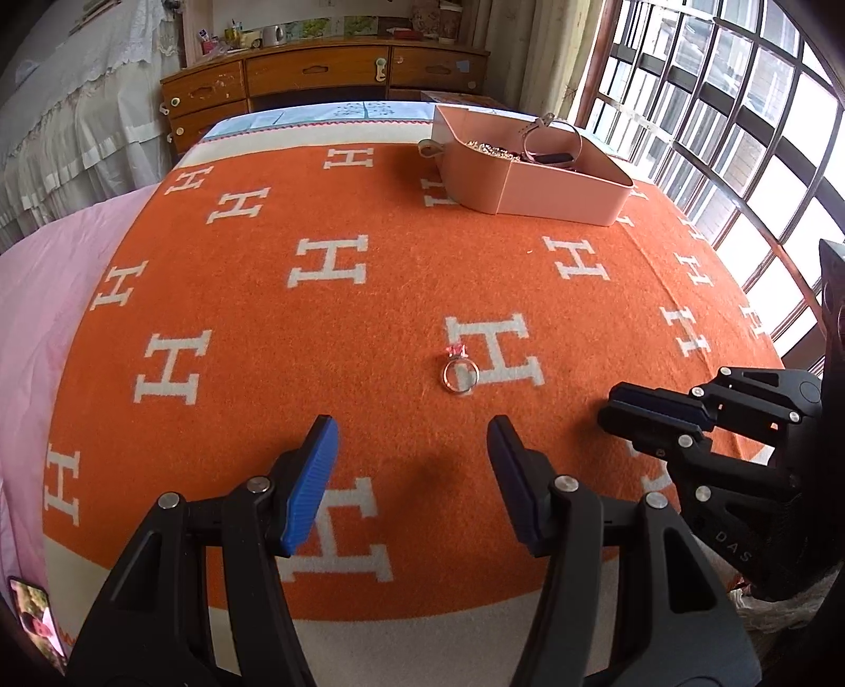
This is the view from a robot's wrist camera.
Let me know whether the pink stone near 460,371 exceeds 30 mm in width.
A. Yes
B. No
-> B
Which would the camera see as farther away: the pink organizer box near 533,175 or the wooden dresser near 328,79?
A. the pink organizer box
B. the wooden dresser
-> B
